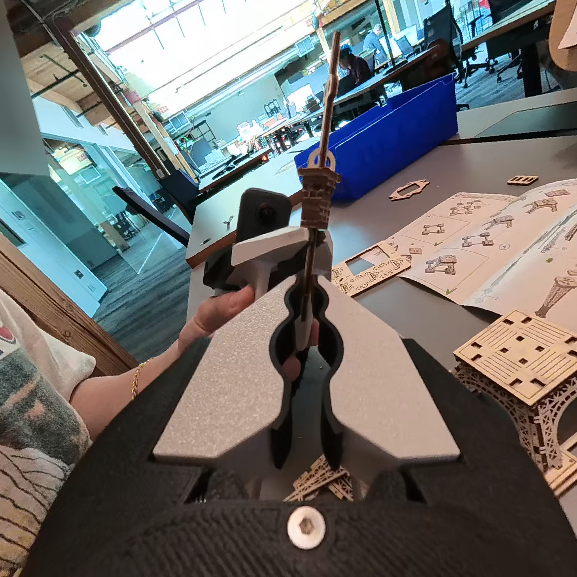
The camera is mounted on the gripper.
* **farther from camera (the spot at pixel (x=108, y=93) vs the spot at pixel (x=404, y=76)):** the spot at pixel (x=108, y=93)
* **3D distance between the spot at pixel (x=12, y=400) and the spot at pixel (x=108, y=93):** 536.6 centimetres
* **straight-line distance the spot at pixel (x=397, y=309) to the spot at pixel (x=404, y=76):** 356.6 centimetres
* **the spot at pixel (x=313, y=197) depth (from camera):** 13.7 centimetres
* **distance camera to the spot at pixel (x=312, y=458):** 21.0 centimetres
